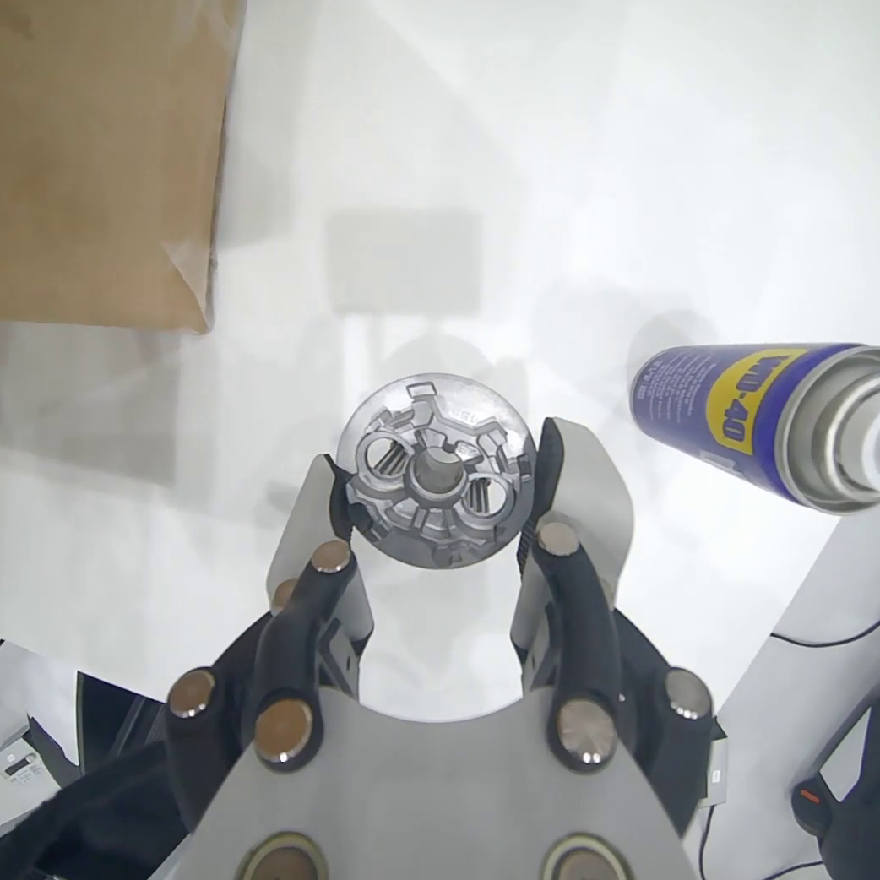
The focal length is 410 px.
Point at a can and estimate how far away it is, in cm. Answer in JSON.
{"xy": [737, 419], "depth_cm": 11.6}
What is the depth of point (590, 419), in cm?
19.9
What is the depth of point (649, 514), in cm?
20.9
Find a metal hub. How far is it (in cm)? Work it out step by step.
Pixel: (432, 504)
Opposite edges: (413, 376), (465, 567)
Span in the image = sqrt((465 - 413)^2 + (567 - 376)^2) = 198 px
Physical span ≈ 5.6 cm
Distance = focal length * physical span / span in the image = 410 * 5.6 / 198 = 11.6 cm
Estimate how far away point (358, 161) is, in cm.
17.4
